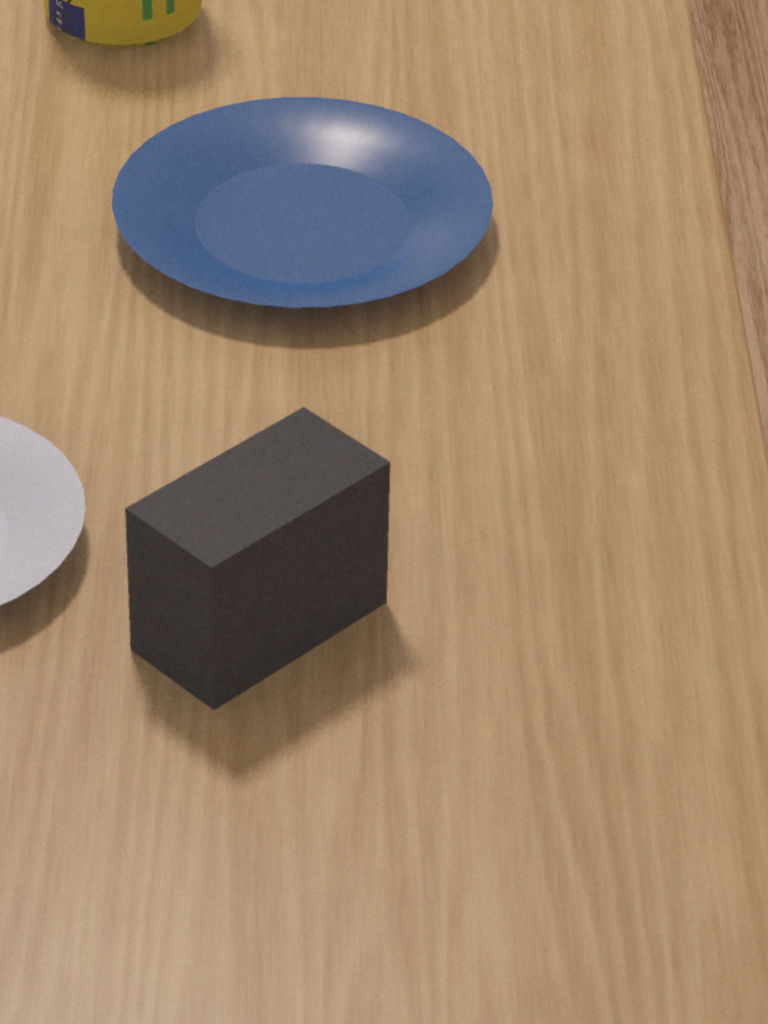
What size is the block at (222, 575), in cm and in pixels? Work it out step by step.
True size ≈ 12.7 cm
Edge pixels: (130, 634), (389, 471)
Apparent size = √((389 - 130)² + (634 - 471)²) = 306 px
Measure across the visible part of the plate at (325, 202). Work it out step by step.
True size ≈ 18.5 cm
Edge pixels: (112, 202), (492, 202)
Apparent size = 492 - 112 = 380 px
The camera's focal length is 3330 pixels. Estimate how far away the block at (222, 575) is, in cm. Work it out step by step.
Distance = focal length · true size / apparent size = 3330 · 12.7 / 306 = 138.2 cm
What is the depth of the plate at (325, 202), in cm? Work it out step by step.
Distance = focal length · true size / apparent size = 3330 · 18.5 / 380 = 162.1 cm
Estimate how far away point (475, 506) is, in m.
1.466
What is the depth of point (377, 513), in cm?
137.7
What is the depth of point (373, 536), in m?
1.383
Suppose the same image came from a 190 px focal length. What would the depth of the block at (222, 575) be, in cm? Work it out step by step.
Distance = focal length · true size / apparent size = 190 · 12.7 / 306 = 7.9 cm
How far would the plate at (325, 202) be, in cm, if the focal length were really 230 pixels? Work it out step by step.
Distance = focal length · true size / apparent size = 230 · 18.5 / 380 = 11.2 cm
